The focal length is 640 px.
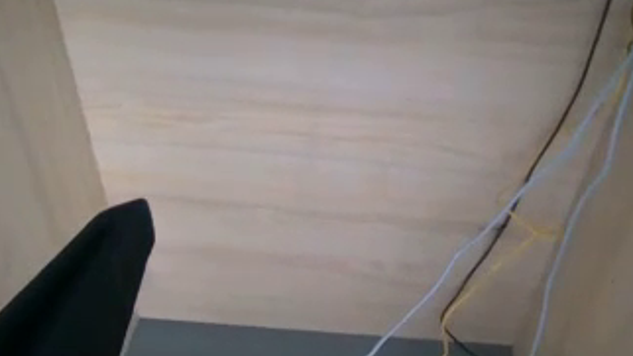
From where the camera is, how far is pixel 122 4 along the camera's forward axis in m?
0.86

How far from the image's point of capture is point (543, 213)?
3.272 ft

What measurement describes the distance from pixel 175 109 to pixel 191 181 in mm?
130

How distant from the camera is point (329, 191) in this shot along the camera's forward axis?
1021 mm

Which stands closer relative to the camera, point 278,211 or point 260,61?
point 260,61

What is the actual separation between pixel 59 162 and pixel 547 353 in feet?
2.54

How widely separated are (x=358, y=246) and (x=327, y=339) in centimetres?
23.8

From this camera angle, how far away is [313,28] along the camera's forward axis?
854mm

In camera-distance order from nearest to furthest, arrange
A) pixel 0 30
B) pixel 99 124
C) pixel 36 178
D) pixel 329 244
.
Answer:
pixel 0 30, pixel 36 178, pixel 99 124, pixel 329 244

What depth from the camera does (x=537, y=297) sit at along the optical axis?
109.4cm

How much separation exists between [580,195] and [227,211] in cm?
54.4

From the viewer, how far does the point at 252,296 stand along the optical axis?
1.19 m

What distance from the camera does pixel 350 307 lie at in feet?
3.89

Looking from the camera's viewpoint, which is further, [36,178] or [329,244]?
[329,244]

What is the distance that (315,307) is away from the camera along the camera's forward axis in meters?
1.20

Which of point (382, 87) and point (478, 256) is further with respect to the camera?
point (478, 256)

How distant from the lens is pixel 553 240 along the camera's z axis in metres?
1.03

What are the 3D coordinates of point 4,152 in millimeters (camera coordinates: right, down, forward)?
(-344, -25, 766)

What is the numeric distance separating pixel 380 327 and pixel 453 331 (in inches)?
5.37

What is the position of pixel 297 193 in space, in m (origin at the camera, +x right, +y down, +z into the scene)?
(-0.026, 0.028, 1.030)

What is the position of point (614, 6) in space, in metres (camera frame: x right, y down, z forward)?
(0.356, -0.201, 0.786)

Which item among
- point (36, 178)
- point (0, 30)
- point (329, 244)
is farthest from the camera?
point (329, 244)

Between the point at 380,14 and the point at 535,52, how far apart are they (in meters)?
0.20
